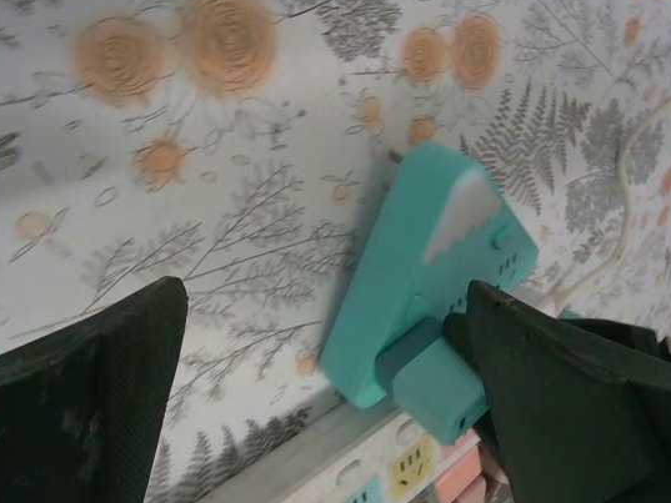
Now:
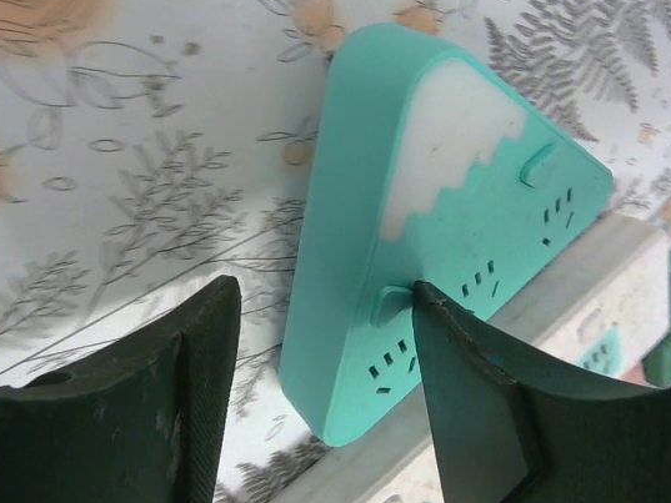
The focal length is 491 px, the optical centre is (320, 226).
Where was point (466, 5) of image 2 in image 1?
[451, 124]
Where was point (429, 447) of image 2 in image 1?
[387, 425]
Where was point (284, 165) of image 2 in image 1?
[331, 198]
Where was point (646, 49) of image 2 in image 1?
[549, 176]
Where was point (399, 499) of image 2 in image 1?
[360, 464]
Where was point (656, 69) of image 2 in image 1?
[554, 190]
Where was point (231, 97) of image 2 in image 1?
[314, 148]
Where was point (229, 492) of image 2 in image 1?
[234, 442]
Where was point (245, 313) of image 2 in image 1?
[283, 296]
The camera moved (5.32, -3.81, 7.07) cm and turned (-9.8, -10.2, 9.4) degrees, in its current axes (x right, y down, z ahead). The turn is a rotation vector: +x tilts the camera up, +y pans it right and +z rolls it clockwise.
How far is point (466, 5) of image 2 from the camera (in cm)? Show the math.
Same point in image 1: (451, 124)
Lens distortion: small
With the camera's turn undone = (451, 124) rotated by (9.8, 10.2, -9.4) degrees = (532, -9)
Parallax in x = 532 - 466 = 66 px
Pixels from centre = 532 - 320 = 212 px
Depth = (focal length * move right - pixels from centre * move ahead) / parallax = (491 * 5.32 - 212 * 7.07) / 66 = (2612.12 - 1498.84) / 66 = 1113.28 / 66 = 16.9 cm
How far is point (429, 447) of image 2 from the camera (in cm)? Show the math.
Same point in image 1: (387, 425)
Lens distortion: small
With the camera's turn undone = (387, 425) rotated by (9.8, 10.2, -9.4) degrees = (498, 319)
Parallax in y = 319 - 447 = -128 px
Pixels from centre = 319 - 226 = 93 px
Depth = (focal length * move down - pixels from centre * move ahead) / parallax = (491 * (-3.81) - 93 * 7.07) / (-128) = (-1870.71 - 657.51) / (-128) = -2528.22 / (-128) = 19.8 cm
